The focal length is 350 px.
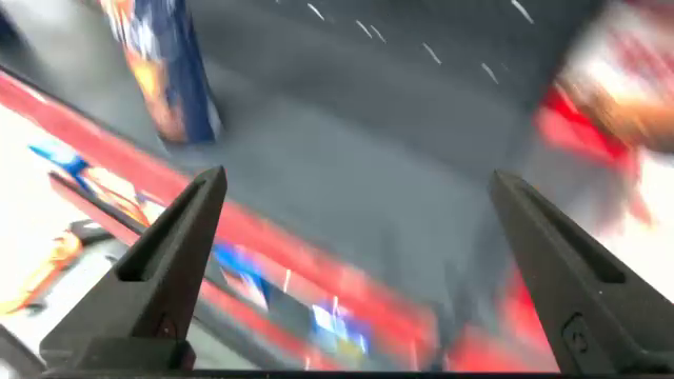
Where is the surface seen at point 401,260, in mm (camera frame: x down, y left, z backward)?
(61, -57, -294)

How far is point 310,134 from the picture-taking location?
0.368 meters

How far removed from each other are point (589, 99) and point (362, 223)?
26.9cm

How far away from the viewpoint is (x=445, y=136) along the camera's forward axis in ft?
1.264

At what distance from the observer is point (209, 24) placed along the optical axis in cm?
47.4

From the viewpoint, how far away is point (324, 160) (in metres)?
0.350

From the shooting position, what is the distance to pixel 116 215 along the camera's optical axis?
751 millimetres

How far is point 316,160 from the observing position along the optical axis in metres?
0.349

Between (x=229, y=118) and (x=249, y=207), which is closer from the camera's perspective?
(x=249, y=207)

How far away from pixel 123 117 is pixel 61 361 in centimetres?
36.0

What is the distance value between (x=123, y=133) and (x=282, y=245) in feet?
0.668

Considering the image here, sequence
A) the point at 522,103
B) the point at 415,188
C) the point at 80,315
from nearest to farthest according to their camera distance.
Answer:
1. the point at 80,315
2. the point at 415,188
3. the point at 522,103

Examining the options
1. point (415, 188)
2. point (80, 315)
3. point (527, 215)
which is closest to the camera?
point (80, 315)

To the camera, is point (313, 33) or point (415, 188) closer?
point (415, 188)

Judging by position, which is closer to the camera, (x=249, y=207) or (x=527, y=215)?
(x=527, y=215)

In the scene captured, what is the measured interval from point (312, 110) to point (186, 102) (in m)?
0.141

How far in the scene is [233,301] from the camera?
2.172 feet

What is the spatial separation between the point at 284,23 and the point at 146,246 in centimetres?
47.5

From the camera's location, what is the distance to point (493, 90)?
434mm

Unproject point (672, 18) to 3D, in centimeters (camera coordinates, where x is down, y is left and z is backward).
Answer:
(-15.6, -30.6, -31.1)

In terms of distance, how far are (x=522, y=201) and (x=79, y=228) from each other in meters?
1.465

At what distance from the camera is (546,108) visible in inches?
15.08

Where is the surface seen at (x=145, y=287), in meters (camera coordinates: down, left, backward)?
(0.022, 0.042, -0.075)
